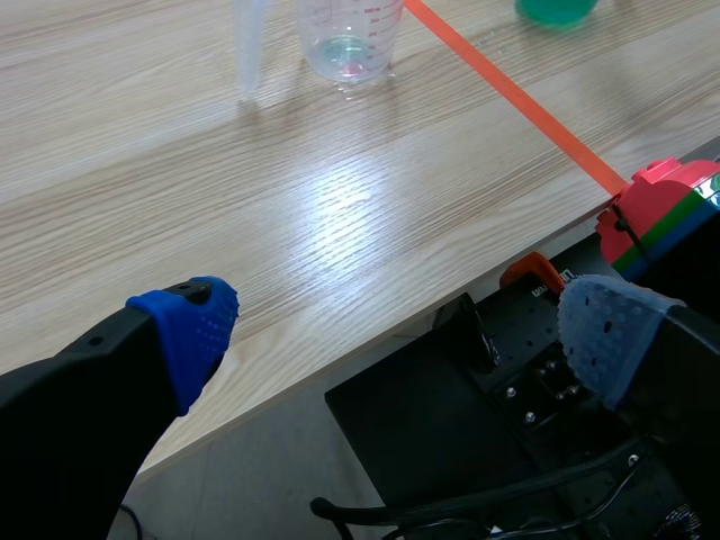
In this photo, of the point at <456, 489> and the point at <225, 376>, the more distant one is the point at <456, 489>.
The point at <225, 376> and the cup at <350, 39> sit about 0.249 m from each other.
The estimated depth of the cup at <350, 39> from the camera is 0.320 m.
